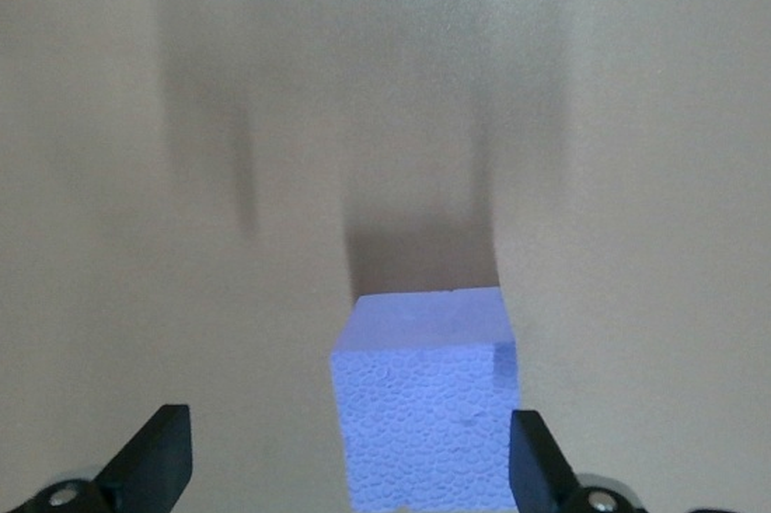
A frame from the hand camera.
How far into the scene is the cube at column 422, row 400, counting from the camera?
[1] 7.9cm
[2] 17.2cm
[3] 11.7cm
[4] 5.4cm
2
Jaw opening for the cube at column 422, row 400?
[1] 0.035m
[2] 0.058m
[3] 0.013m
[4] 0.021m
2
